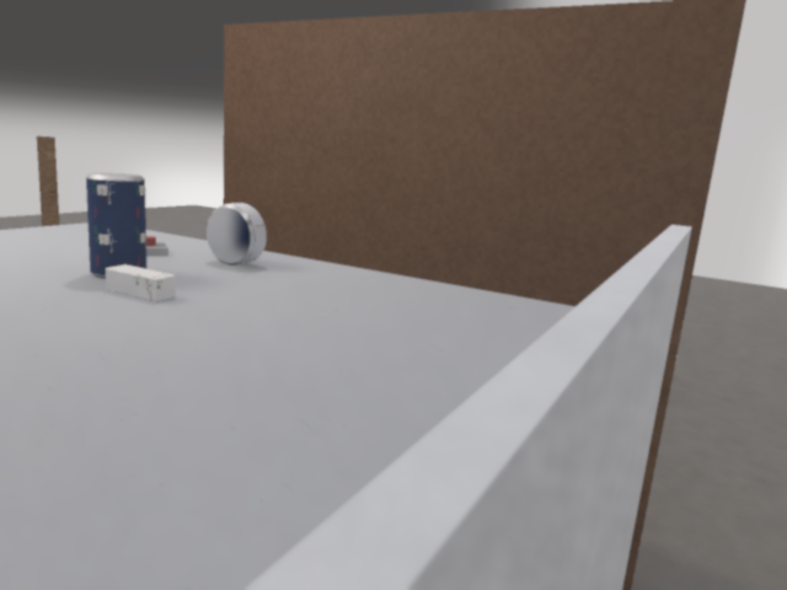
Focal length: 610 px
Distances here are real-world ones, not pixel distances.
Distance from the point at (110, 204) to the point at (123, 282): 10 centimeters
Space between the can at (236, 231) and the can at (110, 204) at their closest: 10 centimeters
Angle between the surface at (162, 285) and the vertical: 1 deg
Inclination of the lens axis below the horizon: 14 deg
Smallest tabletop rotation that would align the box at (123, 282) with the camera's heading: 65 deg
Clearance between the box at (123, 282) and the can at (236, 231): 17 centimeters
